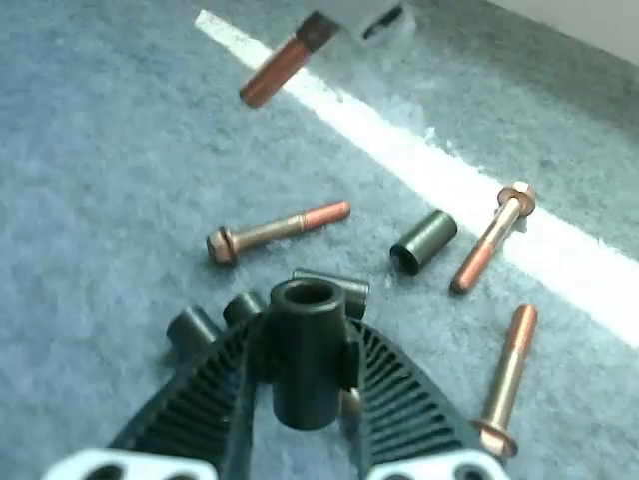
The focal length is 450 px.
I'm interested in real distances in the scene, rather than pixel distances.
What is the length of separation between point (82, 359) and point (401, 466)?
15.3 centimetres

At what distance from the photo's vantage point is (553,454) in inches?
6.76

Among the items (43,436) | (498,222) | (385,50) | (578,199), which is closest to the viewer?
(43,436)

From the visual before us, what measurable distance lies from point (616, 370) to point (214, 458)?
0.187 m

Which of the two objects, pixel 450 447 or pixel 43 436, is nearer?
pixel 450 447

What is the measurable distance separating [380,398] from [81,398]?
0.133 meters

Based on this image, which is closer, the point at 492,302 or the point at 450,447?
the point at 450,447

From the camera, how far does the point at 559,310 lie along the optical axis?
0.696ft

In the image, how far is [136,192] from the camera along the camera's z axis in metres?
0.234

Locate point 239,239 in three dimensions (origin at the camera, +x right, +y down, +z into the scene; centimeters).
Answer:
(-4.3, -0.1, 20.8)

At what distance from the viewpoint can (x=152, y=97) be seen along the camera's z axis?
0.282 metres

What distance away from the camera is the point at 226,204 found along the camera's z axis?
0.235 metres

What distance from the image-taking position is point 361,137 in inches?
10.90

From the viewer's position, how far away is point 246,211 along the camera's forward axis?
233 millimetres

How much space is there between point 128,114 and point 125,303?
13.1 centimetres

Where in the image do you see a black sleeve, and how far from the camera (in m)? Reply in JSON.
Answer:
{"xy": [307, 371], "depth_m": 0.112}

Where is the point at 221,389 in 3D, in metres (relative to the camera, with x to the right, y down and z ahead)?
(-0.023, 0.031, 0.094)

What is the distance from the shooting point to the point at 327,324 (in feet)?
0.359
